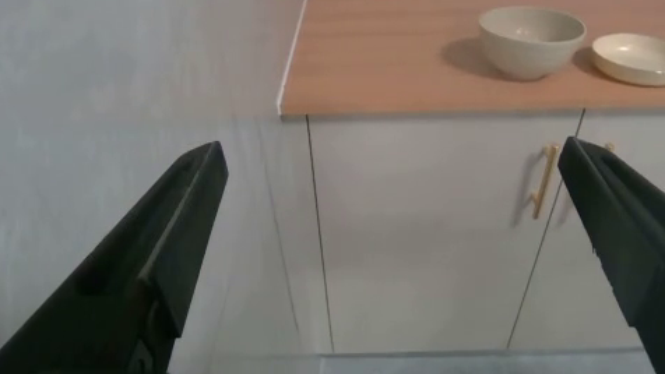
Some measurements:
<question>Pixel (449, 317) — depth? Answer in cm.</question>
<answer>89.4 cm.</answer>
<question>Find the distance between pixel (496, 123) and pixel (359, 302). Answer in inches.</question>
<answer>17.2 in.</answer>
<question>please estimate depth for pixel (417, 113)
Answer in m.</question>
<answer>0.571 m.</answer>
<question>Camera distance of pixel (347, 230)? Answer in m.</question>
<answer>0.721 m.</answer>
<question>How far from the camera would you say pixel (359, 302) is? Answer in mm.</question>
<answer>859 mm.</answer>
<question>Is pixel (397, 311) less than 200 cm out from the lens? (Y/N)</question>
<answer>Y.</answer>
